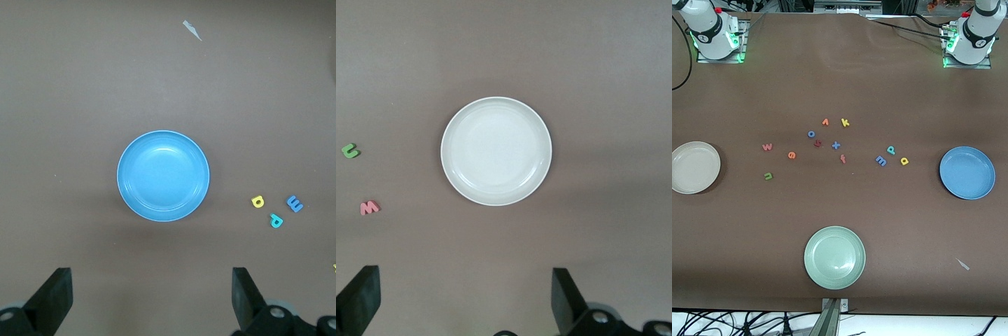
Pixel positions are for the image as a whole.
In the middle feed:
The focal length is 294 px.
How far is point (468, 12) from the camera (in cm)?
49.2
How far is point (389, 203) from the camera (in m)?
0.570
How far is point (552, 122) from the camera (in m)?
0.534
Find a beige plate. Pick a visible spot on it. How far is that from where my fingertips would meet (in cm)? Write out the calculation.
Where the fingertips would meet: pixel (468, 274), depth ≈ 16.4 cm
Beige plate: pixel (496, 151), depth ≈ 53.9 cm
Ahead = object depth − fingertip depth = 53.9 − 16.4 = 37.5 cm
Right of the fingertips ≈ 2.7 cm
Down from the fingertips ≈ -8.9 cm
Distance = √(ahead² + right² + down²) = √(37.5² + 2.7² + (-8.9)²) = 38.6 cm
